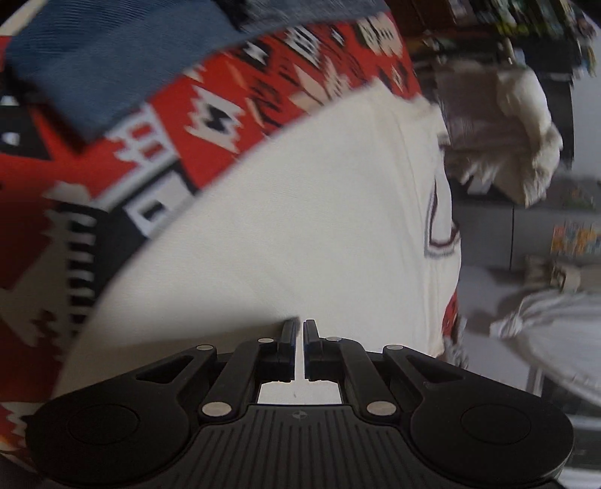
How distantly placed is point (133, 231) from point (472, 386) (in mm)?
130

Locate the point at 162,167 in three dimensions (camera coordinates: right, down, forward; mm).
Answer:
(-58, -40, 103)

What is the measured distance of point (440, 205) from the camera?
0.372 metres

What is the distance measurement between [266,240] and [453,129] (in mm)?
967

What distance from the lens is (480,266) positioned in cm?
173.0

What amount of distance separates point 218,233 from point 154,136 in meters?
0.054

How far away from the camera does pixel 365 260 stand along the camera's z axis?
22.1cm

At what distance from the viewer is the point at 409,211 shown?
0.278m

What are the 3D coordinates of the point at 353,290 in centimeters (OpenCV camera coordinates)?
(4.1, 2.1, 21.1)

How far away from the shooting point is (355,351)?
0.094 meters

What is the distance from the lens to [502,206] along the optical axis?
131.6cm

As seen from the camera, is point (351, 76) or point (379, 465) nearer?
point (379, 465)

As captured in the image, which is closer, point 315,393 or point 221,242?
point 221,242

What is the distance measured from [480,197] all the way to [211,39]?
70.27 inches

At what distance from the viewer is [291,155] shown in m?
0.152

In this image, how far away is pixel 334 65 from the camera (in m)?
0.177

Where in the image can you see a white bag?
(556, 327)

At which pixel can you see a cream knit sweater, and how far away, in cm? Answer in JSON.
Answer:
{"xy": [319, 233], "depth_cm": 17.6}

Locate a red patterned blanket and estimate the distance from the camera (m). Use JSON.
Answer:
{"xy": [210, 113], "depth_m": 0.115}

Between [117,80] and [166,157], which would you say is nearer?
[117,80]
